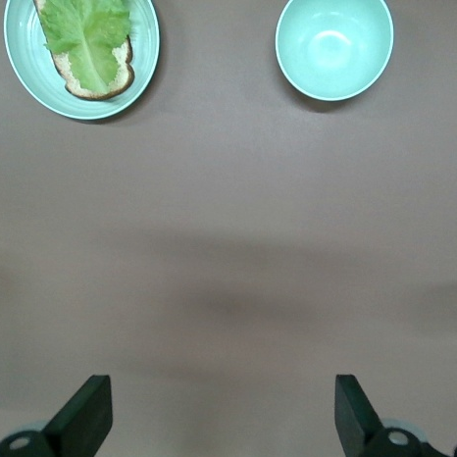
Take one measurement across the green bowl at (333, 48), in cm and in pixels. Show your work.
True span ≈ 13.5 cm
Edge pixels: (276, 50), (391, 50)
Apparent span = 391 − 276 = 115 px
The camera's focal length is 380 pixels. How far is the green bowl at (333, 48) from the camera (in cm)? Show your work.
Depth = focal length × true span ÷ apparent span = 380 × 13.5 ÷ 115 = 44.6 cm
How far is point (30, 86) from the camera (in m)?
0.49
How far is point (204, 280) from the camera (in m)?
0.55
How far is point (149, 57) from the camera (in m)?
0.49
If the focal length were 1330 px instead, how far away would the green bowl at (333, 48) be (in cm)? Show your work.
Depth = focal length × true span ÷ apparent span = 1330 × 13.5 ÷ 115 = 156.1 cm
